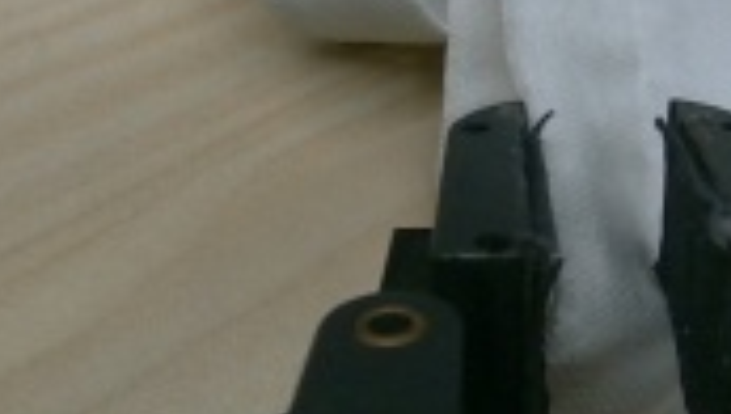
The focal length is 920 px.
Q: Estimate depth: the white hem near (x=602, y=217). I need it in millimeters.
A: around 102 millimetres
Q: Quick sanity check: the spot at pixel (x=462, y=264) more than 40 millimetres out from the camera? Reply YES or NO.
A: YES
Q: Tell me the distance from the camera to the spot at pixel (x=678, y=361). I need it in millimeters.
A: around 94 millimetres
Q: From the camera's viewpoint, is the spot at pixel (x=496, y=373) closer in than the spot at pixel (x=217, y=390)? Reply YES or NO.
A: YES
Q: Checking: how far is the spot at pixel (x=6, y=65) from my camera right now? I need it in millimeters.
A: around 149 millimetres
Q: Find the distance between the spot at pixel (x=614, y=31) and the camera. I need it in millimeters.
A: around 122 millimetres
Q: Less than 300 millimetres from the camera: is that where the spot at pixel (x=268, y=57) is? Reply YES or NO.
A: YES
